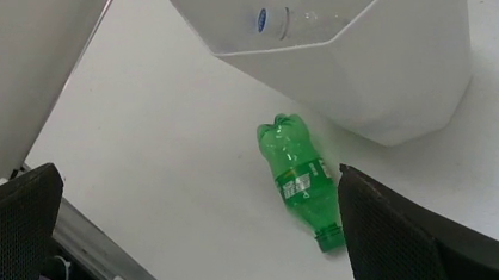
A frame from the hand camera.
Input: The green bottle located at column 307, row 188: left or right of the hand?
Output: right
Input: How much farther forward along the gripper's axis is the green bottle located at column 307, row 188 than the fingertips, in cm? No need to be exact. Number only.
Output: 18
